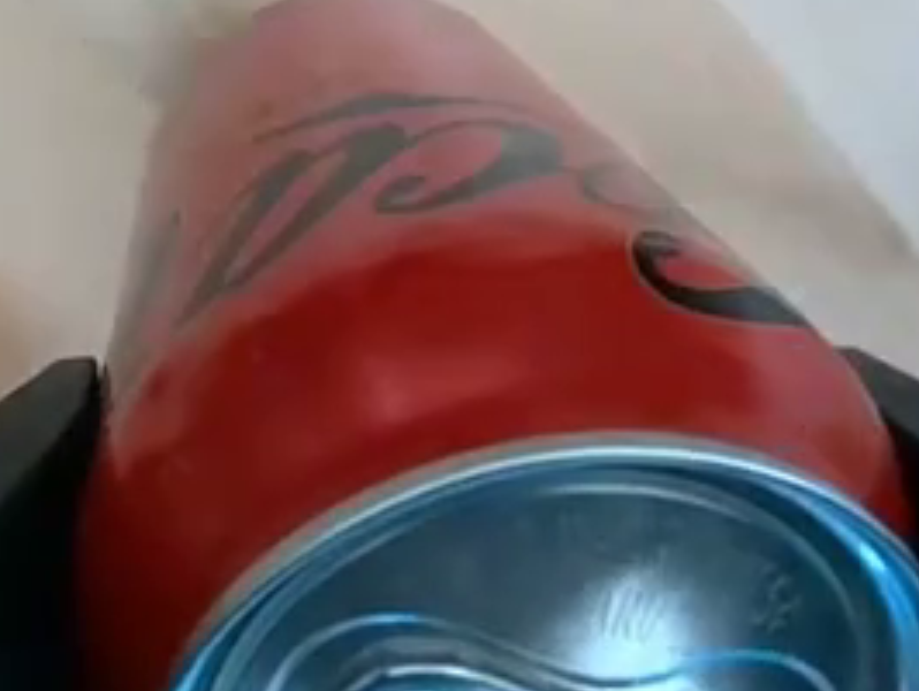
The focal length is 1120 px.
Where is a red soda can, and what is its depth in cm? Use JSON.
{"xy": [540, 578], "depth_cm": 6.7}
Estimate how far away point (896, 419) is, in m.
0.08
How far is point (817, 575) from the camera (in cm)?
6.8
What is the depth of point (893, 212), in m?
0.20
